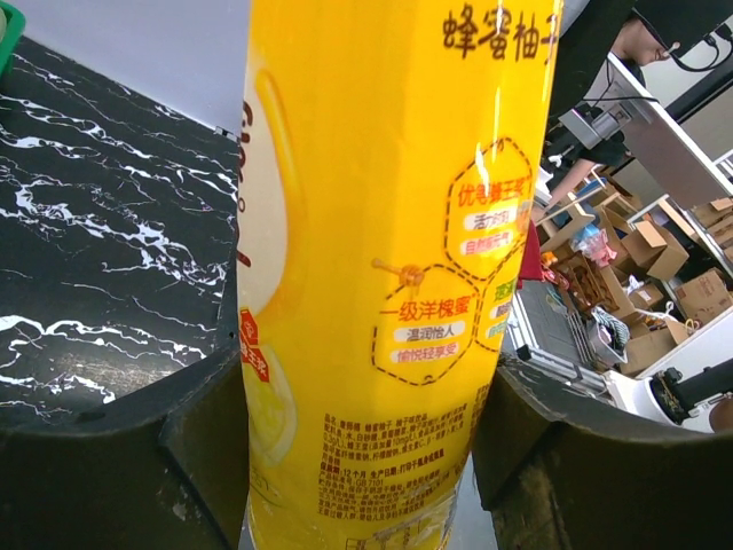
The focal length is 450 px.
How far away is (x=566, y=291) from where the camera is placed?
3481 millimetres

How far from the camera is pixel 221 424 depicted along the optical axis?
0.10 metres

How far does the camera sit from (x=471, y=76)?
6.3 centimetres

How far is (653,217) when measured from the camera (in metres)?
3.66

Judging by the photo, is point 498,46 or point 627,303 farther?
point 627,303

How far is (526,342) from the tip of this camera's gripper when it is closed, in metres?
0.80

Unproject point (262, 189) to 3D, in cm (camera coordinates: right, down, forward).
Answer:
(-1.8, -1.5, 7.6)

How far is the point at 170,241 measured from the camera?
0.51 meters

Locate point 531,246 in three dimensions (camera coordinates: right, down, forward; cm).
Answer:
(37.5, -7.4, 101.9)

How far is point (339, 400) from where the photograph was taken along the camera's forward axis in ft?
0.27

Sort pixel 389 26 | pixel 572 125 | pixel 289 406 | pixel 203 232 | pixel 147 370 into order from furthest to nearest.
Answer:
1. pixel 572 125
2. pixel 203 232
3. pixel 147 370
4. pixel 289 406
5. pixel 389 26

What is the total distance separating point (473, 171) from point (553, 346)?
2994 mm

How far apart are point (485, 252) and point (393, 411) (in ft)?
0.11

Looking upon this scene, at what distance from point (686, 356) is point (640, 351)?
4.410 ft

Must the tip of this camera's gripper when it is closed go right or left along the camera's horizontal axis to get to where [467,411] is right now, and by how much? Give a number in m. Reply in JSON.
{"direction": "right", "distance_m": 0.023}

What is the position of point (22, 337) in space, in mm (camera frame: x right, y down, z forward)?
(-287, 48, 366)

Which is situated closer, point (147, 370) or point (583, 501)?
point (583, 501)

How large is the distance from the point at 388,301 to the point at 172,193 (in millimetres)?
552

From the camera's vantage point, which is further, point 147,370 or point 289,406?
point 147,370

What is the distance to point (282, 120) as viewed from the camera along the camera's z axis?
0.227 feet

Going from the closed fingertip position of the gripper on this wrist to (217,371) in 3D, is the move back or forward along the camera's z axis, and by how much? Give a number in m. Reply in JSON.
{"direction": "back", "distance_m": 0.046}

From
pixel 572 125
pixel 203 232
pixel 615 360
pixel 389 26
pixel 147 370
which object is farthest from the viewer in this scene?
pixel 615 360

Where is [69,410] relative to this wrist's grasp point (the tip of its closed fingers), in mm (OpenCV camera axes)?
(-240, 87, 208)

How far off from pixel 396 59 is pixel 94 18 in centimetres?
73.7

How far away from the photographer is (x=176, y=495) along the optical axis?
0.08m

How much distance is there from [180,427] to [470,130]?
0.230ft

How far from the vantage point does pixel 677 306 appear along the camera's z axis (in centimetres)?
331.8
